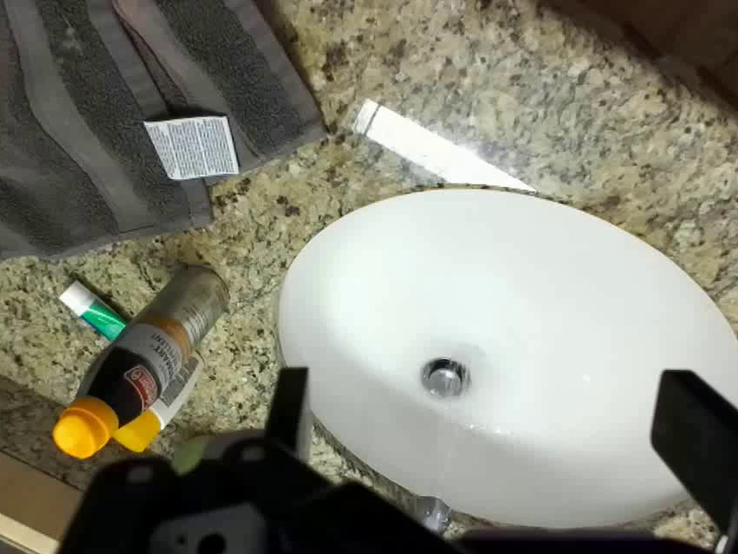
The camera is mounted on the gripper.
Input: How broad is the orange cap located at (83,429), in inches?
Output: roughly 1.3 inches
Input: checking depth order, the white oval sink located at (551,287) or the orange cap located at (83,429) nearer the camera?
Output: the orange cap
